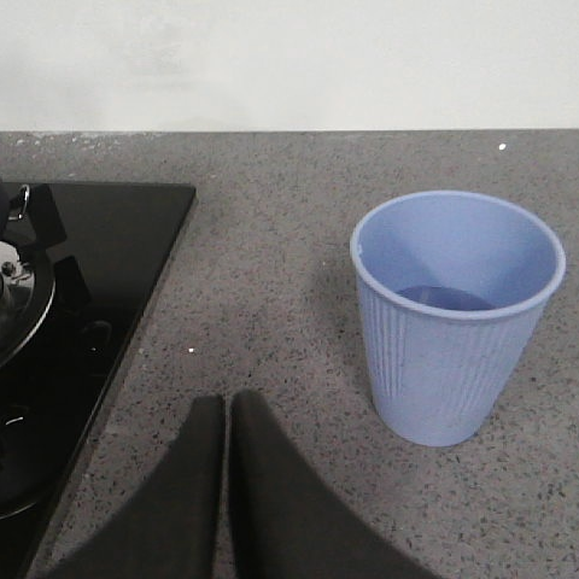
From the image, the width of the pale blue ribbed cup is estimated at 7.6 centimeters.
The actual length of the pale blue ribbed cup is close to 11.3 centimeters.
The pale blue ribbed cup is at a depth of 28.5 centimeters.
